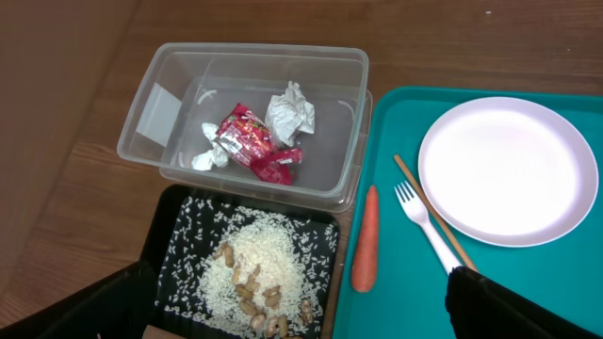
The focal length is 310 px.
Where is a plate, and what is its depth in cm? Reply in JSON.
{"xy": [510, 174], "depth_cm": 37.0}
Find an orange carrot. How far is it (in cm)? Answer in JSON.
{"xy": [365, 259], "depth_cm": 36.3}
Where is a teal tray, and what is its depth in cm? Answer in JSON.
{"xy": [551, 271], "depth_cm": 33.3}
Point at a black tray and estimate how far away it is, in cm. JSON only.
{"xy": [172, 323], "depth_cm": 42.1}
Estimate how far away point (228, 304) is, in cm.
40.9
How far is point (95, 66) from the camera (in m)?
0.601
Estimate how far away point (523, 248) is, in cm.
34.6
